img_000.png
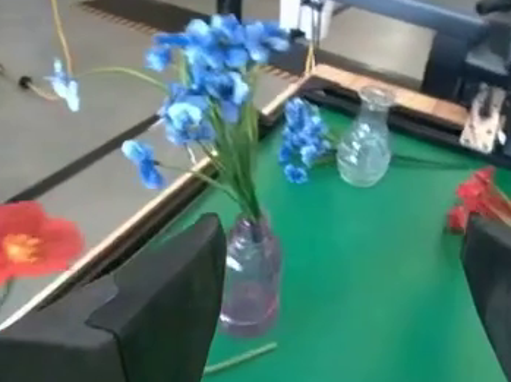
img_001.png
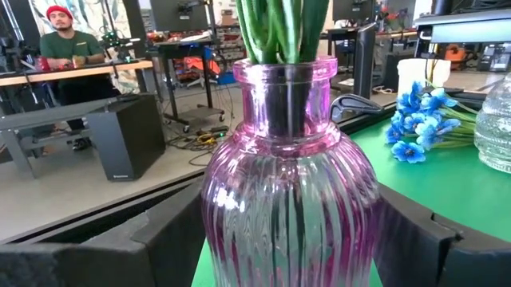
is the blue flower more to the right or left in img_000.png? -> Left.
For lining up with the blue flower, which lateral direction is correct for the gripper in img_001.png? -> Right.
